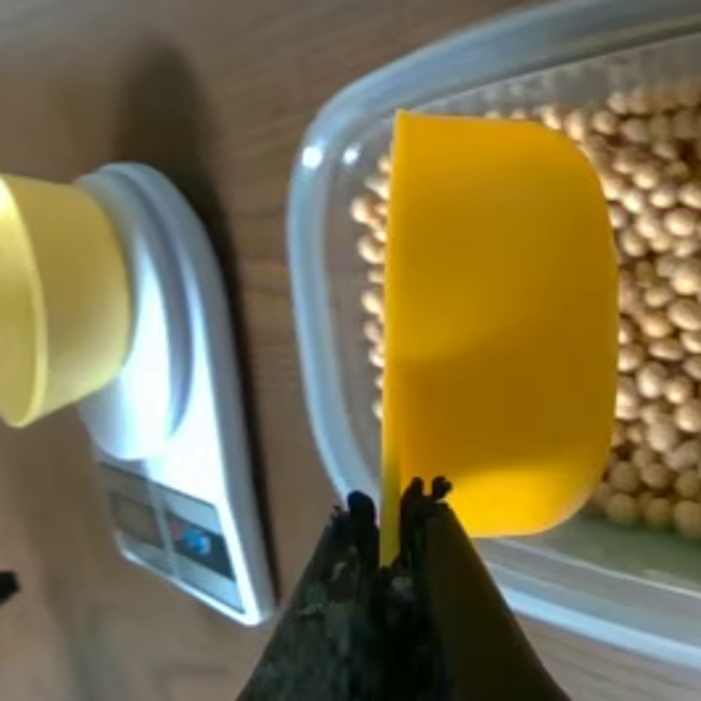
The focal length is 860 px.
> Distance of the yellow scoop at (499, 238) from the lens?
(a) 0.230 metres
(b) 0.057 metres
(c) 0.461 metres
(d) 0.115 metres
(d)
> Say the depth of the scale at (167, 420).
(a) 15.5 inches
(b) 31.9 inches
(a)
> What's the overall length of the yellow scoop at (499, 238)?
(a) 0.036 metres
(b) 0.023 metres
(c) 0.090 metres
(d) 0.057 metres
(d)
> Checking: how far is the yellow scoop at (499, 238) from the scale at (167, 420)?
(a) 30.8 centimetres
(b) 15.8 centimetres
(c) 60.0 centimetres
(a)
